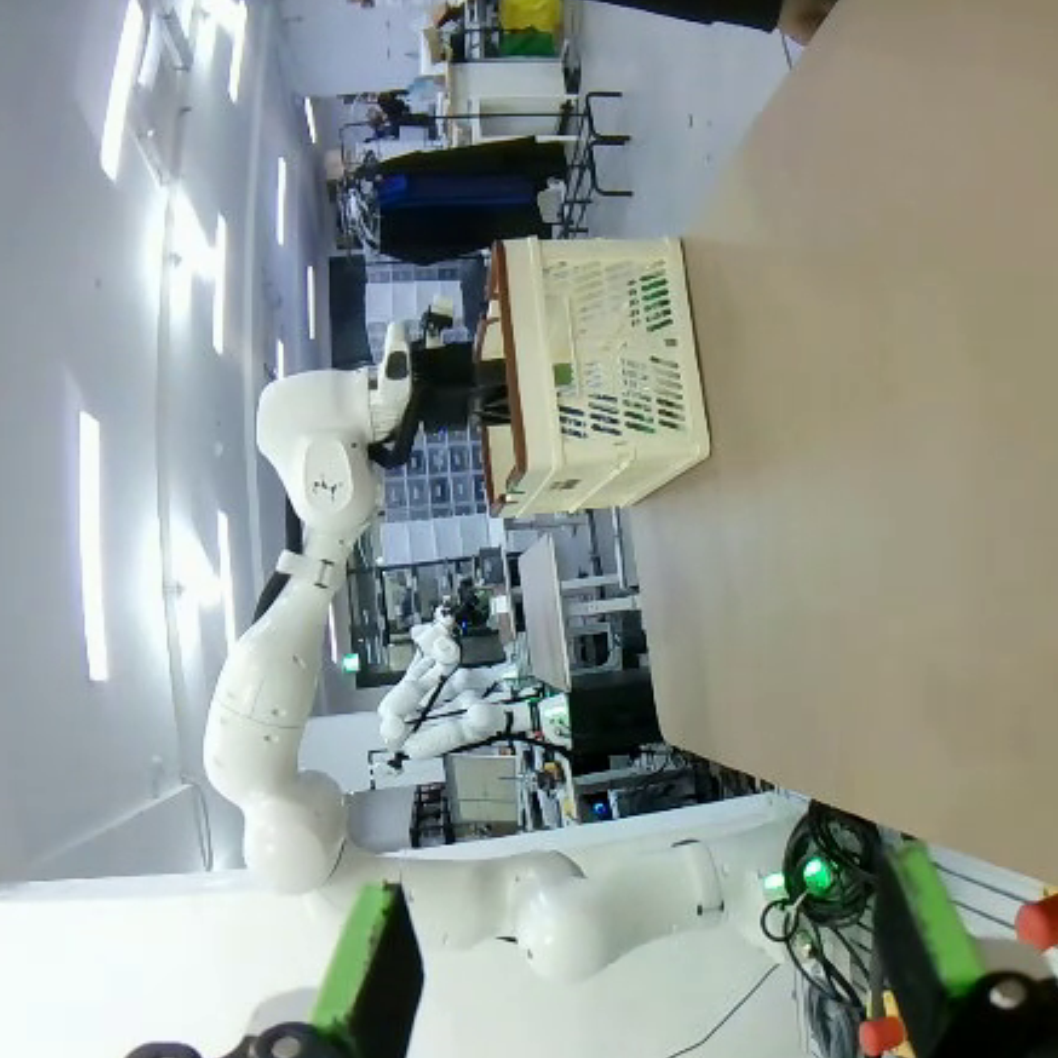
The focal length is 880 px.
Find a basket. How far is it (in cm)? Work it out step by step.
Position in the image: (601, 386)
Opposite edges: (508, 379), (699, 366)
Size in pixels = sqrt((699 - 508)^2 + (379 - 366)^2) = 191 px
Actual size ≈ 20.3 cm
Distance = focal length * actual size / size in pixels = 880 * 20.3 / 191 = 93.5 cm
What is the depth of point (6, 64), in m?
2.00
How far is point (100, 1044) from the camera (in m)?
1.57
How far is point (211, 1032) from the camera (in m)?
1.63
